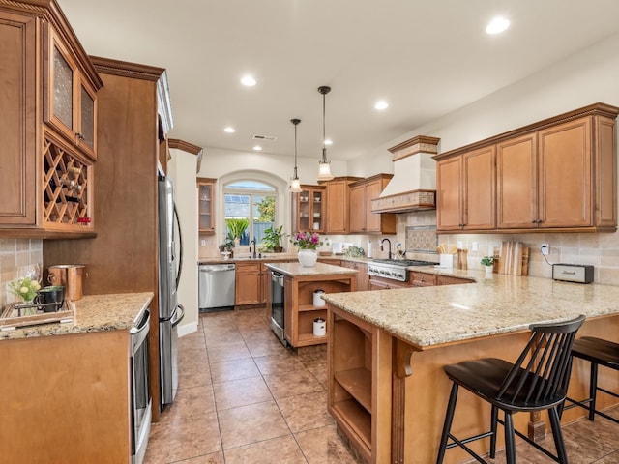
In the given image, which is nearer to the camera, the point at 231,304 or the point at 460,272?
the point at 460,272

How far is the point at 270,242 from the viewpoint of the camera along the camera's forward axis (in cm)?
669

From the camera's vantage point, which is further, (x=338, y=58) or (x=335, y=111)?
(x=335, y=111)

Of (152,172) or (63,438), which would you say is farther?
(152,172)

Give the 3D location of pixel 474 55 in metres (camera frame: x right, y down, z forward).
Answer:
(1.54, -1.65, 2.95)

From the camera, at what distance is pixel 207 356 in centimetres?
353

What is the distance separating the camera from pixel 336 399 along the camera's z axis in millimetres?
2150

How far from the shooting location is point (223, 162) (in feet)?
20.4

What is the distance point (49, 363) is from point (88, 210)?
973 millimetres

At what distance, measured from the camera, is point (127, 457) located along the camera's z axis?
61.7 inches

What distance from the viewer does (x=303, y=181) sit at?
269 inches

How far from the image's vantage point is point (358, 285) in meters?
5.51

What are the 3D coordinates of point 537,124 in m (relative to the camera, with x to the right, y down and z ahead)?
(2.11, -1.00, 2.93)

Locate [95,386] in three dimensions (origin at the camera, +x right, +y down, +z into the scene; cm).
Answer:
(-103, 74, 152)

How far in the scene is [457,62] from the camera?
3.07 m

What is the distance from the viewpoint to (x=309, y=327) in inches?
146

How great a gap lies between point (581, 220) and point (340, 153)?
15.2 feet

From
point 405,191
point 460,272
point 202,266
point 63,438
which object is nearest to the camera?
point 63,438

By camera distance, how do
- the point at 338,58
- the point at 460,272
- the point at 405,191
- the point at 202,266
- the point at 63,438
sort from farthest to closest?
the point at 202,266, the point at 405,191, the point at 460,272, the point at 338,58, the point at 63,438

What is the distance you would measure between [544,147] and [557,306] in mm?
1711

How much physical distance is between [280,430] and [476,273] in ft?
8.88

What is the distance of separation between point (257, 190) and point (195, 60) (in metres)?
3.86

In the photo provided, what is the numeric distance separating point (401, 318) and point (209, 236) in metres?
5.29
